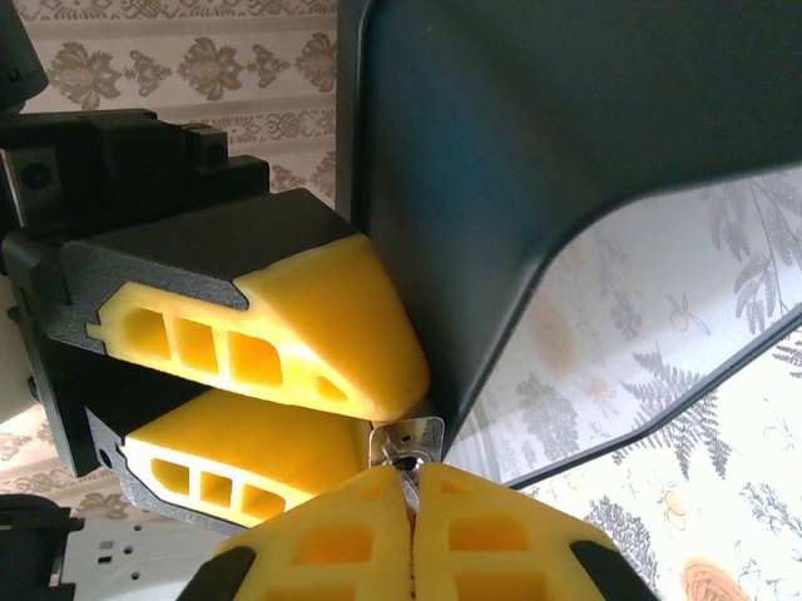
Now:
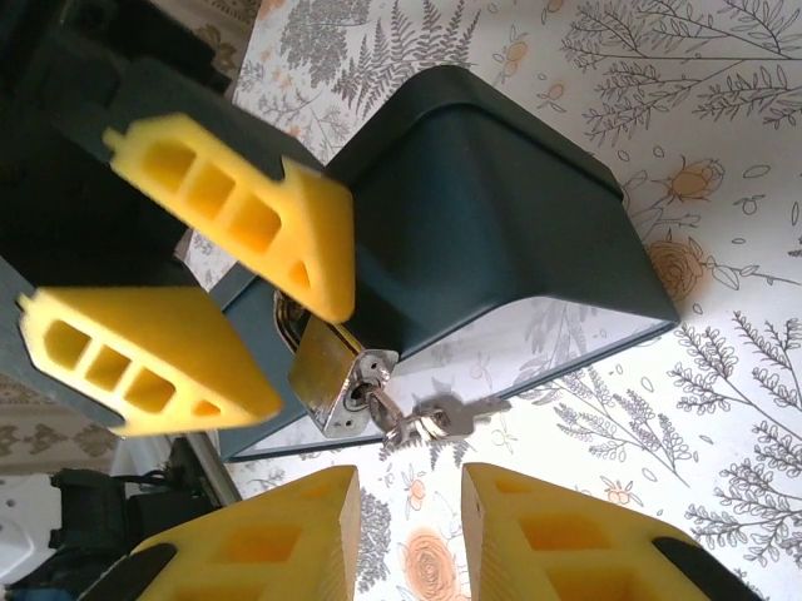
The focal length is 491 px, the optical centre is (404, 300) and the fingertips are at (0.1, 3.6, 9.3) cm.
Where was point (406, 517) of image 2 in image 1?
[670, 537]
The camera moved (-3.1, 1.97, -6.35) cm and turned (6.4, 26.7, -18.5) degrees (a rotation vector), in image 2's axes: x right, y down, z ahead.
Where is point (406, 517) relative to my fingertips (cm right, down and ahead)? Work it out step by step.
Same point in image 1: (670, 537)
Lens distortion: small
Corrected for the turn = (670, 537) rotated by (-6.4, -26.7, 18.5) degrees = (339, 617)
Shift in y = 617 - 517 = 100 px
Pixels from centre = 617 - 300 = 317 px
Depth = (focal length * move down - pixels from centre * move ahead) / shift = (491 * 1.97 - 317 * (-6.35)) / 100 = (967.27 - (-2012.95)) / 100 = 2980.22 / 100 = 29.8 cm
Right of the camera = (x - centre x) * depth / focal length = (406 - 404) * 29.8 / 491 = 0.1 cm
Down from the camera = (y - centre y) * depth / focal length = (517 - 300) * 29.8 / 491 = 13.2 cm
Offset = (right, down, depth) - fingertips = (0.1, 13.2, 29.8) - (0.1, 3.6, 9.3) = (0.0, 9.6, 20.5) cm
Between the fingers? no
